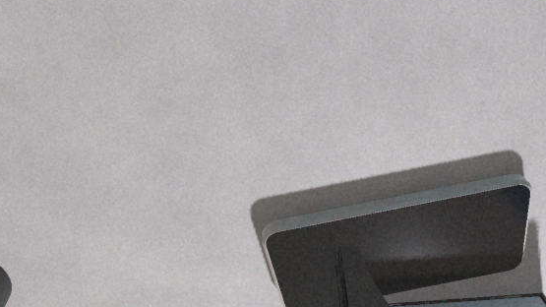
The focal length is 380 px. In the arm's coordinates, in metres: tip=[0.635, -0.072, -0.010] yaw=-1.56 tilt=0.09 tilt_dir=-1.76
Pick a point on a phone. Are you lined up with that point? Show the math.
Phone: at (409, 237)
Spot straight below the gripper: (318, 160)
Gap right in the picture: about 0.048 m
Gap up in the picture: about -0.048 m
Picture right, in the arm's axes = (cos(yaw), sin(yaw)) = (cos(-1.56), sin(-1.56)) = (0.011, -1.000)
Picture up, in the arm's axes = (-sin(yaw), cos(yaw)) = (1.000, 0.011)
Move = gap right * picture right + gap up * picture up = 0.048 * (0.011, -1.000) + (-0.048) * (1.000, 0.011) = (-0.047, -0.049) m
Goal = tip + move = (0.635, -0.072) + (-0.047, -0.049) = (0.588, -0.121) m
Distance to move = sqrt((-0.047)^2 + (-0.049)^2) = 0.068 m
Lined up (within 0.02 m)? 0.068 >= 0.02, so no
